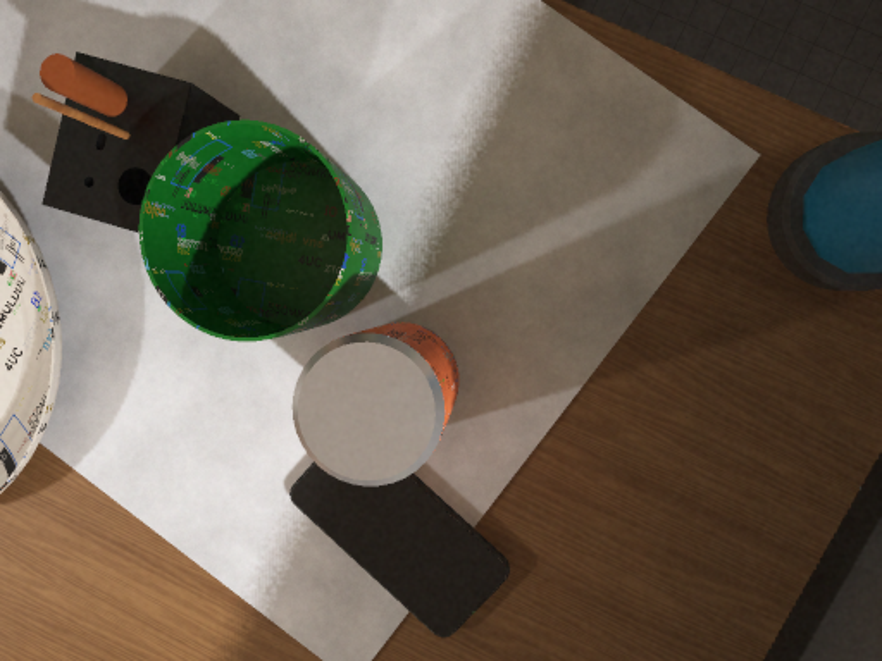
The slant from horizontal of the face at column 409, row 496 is 0 deg.
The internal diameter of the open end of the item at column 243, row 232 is 107 mm.
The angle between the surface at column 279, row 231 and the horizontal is 0 deg.
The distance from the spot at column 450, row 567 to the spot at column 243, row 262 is 237 mm.
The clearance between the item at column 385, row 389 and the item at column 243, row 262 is 17 mm.
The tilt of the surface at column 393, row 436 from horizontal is 0 deg.
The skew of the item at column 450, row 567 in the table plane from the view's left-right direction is 42 deg.
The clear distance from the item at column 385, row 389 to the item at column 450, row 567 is 4 mm.
